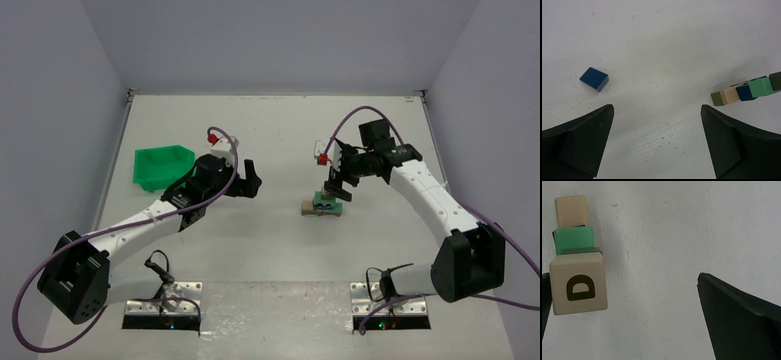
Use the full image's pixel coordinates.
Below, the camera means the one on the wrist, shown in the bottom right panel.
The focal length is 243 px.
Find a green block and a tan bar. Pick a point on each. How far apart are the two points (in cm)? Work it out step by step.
Green block: at (574, 239), depth ≈ 18.7 cm
Tan bar: at (571, 210), depth ≈ 23.9 cm
Gap across the image ≈ 3.4 cm
Depth gap = 23.9 − 18.7 = 5.2 cm
Straight-line distance = √(gap across the image² + depth gap²) = √(3.4² + 5.2²) = 6.2 cm
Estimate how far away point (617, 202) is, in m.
0.288
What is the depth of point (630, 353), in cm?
30.6
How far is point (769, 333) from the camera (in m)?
0.074
